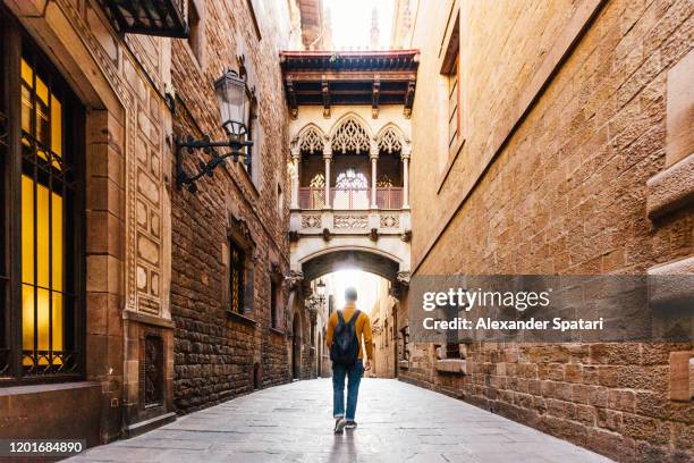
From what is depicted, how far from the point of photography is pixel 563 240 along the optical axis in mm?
4547

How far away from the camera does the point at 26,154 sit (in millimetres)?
3447

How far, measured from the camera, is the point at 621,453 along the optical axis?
343 centimetres

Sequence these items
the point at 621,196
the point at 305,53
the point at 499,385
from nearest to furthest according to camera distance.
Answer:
the point at 621,196 → the point at 499,385 → the point at 305,53

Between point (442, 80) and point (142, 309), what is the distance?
8.96m

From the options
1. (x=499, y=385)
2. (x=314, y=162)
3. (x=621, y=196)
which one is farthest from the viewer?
(x=314, y=162)

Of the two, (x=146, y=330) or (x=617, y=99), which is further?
(x=146, y=330)

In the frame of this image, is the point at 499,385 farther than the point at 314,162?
No

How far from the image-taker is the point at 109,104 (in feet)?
13.9

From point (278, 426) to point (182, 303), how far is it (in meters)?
1.84

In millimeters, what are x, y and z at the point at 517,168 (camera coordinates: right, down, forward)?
(2010, -741, 5855)

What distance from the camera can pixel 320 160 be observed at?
19844 mm

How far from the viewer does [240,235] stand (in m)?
9.35

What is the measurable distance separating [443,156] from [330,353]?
694 cm

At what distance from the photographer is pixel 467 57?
861cm

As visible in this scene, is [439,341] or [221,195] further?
[439,341]

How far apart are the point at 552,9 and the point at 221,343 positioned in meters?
6.24

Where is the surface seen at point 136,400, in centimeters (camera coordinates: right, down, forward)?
(-190, 152, 449)

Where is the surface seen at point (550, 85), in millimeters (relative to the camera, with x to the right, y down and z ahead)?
(1996, -1429, 4875)

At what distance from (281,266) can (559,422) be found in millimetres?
11109

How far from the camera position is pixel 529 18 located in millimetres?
5520

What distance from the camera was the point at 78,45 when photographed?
369 centimetres

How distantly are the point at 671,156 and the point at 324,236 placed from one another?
14.0m
